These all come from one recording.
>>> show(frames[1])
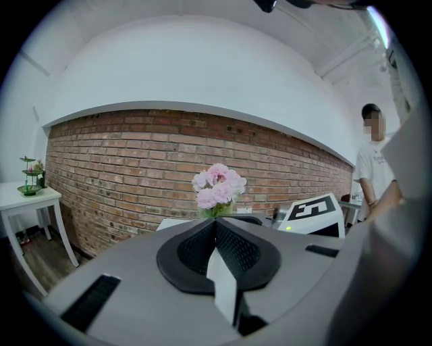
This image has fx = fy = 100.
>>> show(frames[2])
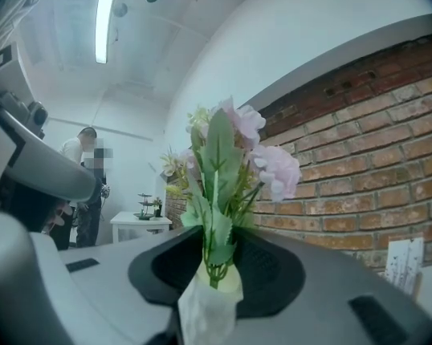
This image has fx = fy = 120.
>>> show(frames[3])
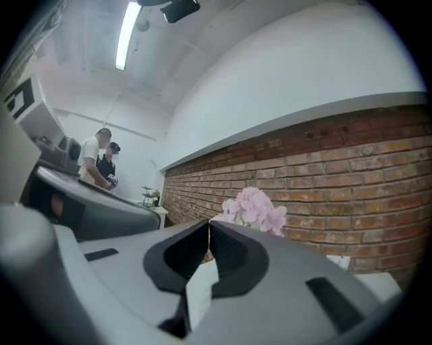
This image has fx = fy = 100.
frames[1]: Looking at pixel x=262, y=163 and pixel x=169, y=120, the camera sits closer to pixel x=169, y=120.
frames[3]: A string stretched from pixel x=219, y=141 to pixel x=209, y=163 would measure 29.1 cm.
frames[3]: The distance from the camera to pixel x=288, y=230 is 37.0 cm.
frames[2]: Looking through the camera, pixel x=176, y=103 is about 189.7 cm away.
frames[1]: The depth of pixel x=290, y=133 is 67.1 cm.
